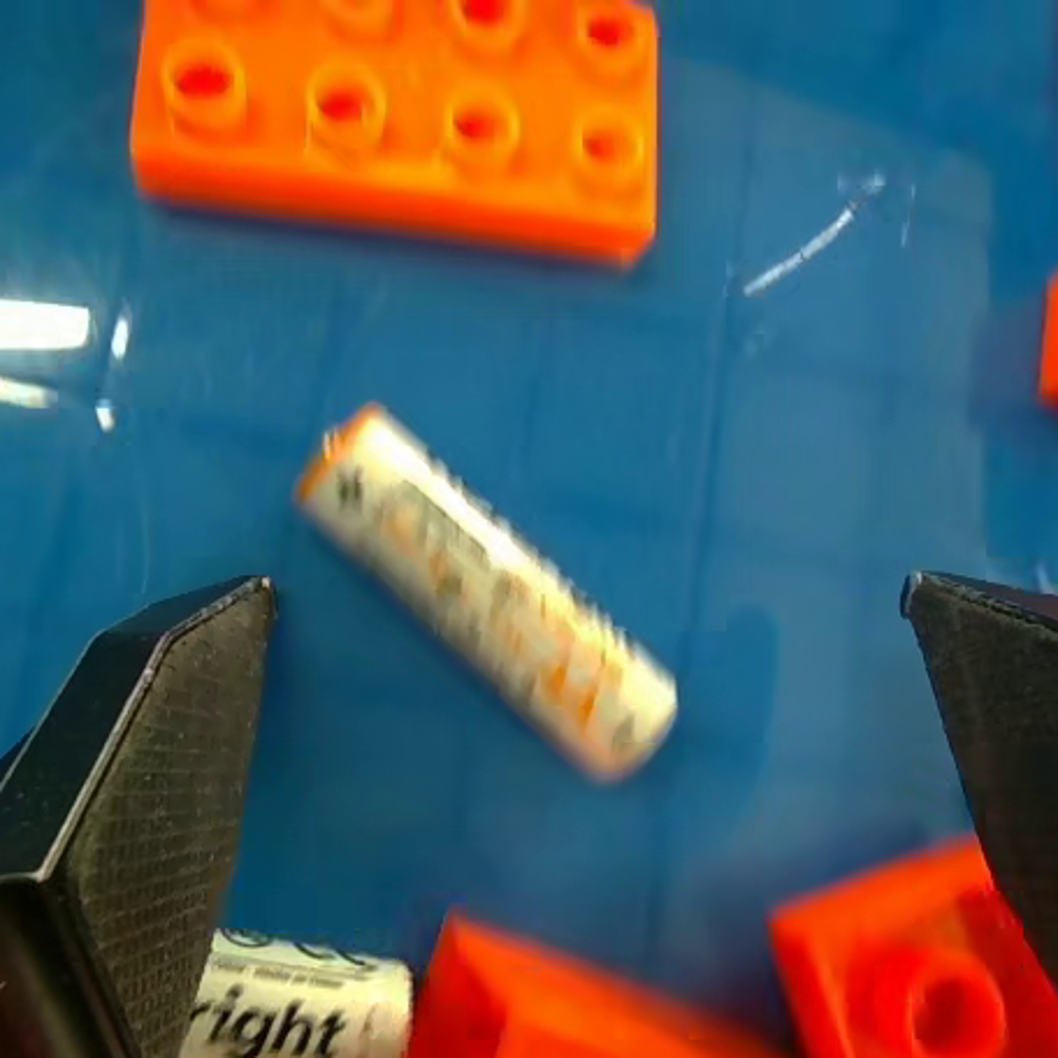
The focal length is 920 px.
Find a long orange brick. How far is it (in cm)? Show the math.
Pixel: (400, 119)
Edges: (131, 133), (657, 133)
Size in pixels = 657 - 131 = 526 px
Physical size ~ 6.2 cm
Distance = focal length * physical size / size in pixels = 920 * 6.2 / 526 = 10.8 cm
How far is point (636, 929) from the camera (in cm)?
10.7
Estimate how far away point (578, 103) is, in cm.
11.1
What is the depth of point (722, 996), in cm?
10.7
